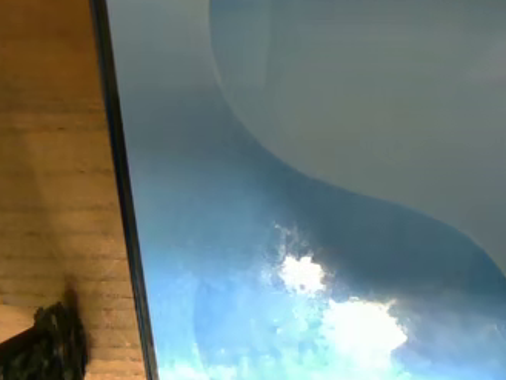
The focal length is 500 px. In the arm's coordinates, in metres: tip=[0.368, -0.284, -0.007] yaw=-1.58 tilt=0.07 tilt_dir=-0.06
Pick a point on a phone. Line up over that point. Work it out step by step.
Phone: pixel (356, 131)
Where the gripper would land: (309, 354)
Gap right in the picture: about 0.007 m
Gap up in the picture: about 0.046 m
Picture right, in the arm's axes = (cos(yaw), sin(yaw)) = (cos(-1.58), sin(-1.58)) = (-0.009, -1.000)
Picture up, in the arm's axes = (-sin(yaw), cos(yaw)) = (1.000, -0.009)
Move = gap right * picture right + gap up * picture up = 0.007 * (-0.009, -1.000) + 0.046 * (1.000, -0.009) = (0.046, -0.007) m
New position = tip + move = (0.368, -0.284) + (0.046, -0.007) = (0.414, -0.291) m
Distance to move = sqrt(0.046^2 + (-0.007)^2) = 0.047 m
Lined up already (within 0.02 m)? 0.047 >= 0.02, so no
